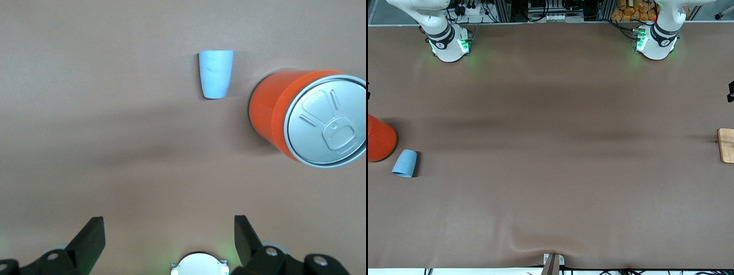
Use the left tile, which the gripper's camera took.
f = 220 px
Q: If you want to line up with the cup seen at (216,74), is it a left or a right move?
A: right
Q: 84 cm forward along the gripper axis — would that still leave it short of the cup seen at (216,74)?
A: no
